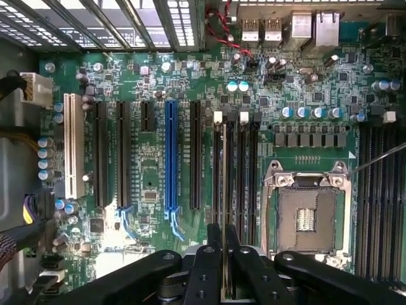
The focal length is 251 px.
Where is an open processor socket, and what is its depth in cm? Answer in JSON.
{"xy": [307, 219], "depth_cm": 21.4}
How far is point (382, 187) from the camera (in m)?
0.212
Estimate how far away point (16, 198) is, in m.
0.198
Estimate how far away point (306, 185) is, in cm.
21.3
